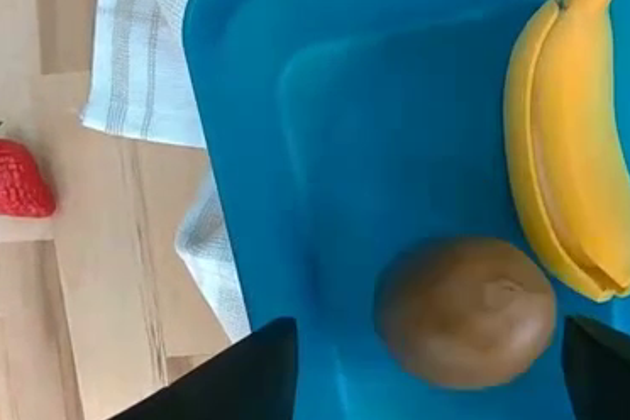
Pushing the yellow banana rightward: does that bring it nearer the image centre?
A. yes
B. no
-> B
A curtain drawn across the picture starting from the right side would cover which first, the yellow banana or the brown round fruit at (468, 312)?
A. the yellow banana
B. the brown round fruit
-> A
